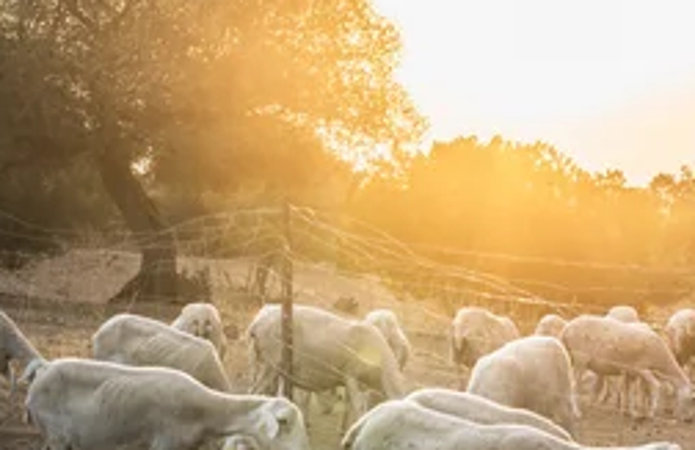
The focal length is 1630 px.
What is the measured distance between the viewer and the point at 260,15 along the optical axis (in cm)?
4190

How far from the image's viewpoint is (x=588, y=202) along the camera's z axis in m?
64.2

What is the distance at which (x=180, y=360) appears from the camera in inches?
777

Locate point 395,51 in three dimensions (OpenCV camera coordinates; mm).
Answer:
(1277, -4574, 43249)

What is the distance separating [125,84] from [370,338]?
19.0m

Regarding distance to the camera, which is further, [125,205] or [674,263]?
[674,263]

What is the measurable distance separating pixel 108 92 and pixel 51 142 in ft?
10.2

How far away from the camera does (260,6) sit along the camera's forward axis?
42098 millimetres

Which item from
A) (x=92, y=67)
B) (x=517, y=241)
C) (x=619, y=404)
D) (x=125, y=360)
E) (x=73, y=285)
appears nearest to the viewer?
(x=125, y=360)

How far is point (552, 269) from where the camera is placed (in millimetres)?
53539

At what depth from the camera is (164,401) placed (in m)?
15.0

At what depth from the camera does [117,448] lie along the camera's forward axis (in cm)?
1489

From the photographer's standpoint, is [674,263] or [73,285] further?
[674,263]

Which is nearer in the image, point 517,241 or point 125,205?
point 125,205

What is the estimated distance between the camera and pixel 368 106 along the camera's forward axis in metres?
42.6

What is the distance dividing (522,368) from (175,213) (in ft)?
154

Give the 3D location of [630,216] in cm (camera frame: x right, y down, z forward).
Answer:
(1134, -33, 6534)

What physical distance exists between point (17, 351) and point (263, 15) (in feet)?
65.5

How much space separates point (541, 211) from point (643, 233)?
551cm

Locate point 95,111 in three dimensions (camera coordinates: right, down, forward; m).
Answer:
(-6.33, -2.83, 41.32)

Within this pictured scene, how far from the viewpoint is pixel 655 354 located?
29153 mm

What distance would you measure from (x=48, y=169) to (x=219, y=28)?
6684mm

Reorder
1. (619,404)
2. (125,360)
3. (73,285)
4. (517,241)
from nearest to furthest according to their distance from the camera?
(125,360)
(619,404)
(73,285)
(517,241)
